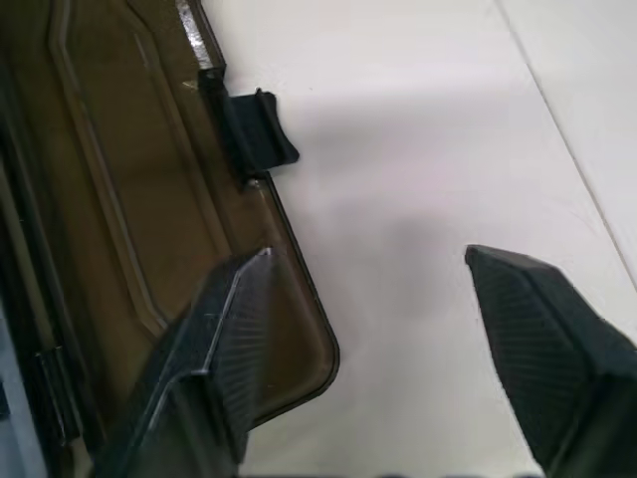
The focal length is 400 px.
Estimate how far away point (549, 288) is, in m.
0.071
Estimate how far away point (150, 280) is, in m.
0.128
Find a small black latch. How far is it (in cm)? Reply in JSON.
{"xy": [257, 144], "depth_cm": 14.5}
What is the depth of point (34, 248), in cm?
12.4
